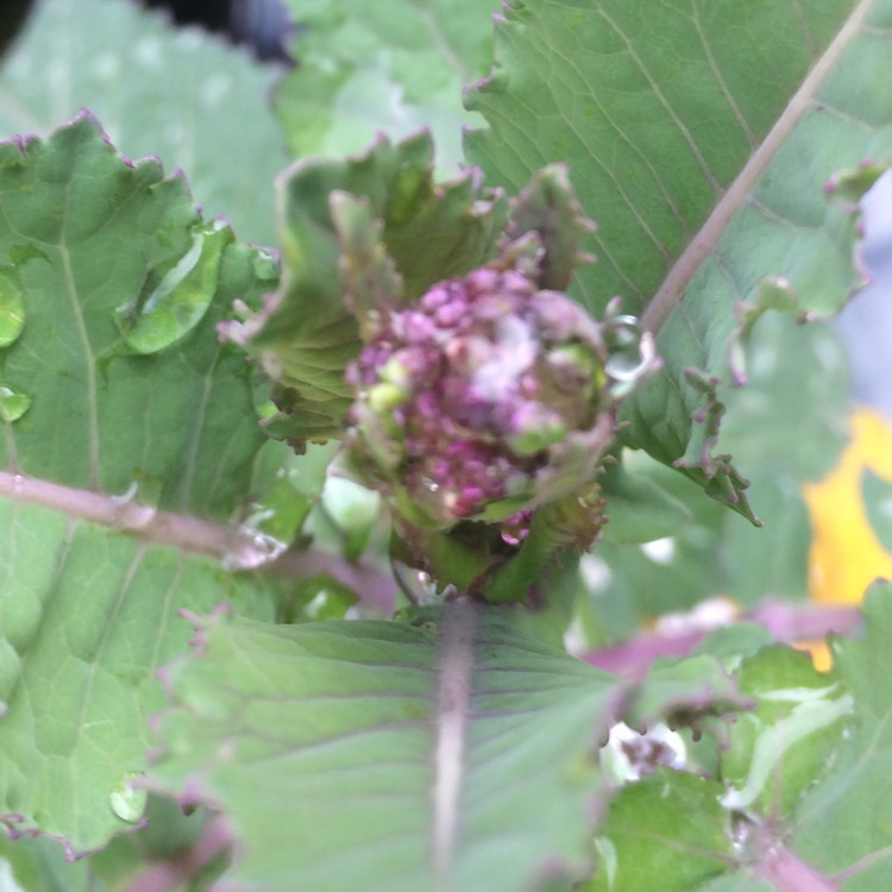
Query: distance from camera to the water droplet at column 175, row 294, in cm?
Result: 17.5
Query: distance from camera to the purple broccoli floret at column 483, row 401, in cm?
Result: 13.6
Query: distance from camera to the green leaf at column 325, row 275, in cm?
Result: 13.9
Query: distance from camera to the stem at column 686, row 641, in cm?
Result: 23.3
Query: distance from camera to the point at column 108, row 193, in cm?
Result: 16.9
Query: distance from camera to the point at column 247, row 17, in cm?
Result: 31.1
